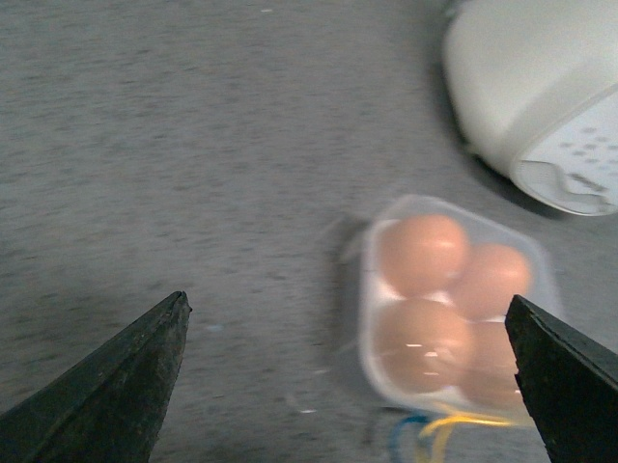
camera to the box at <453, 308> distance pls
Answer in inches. 6.8 in
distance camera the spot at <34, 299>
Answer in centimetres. 13.5 cm
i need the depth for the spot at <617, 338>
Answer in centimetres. 31.1 cm
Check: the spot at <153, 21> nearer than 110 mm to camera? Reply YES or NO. NO
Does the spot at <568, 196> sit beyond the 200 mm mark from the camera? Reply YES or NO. YES
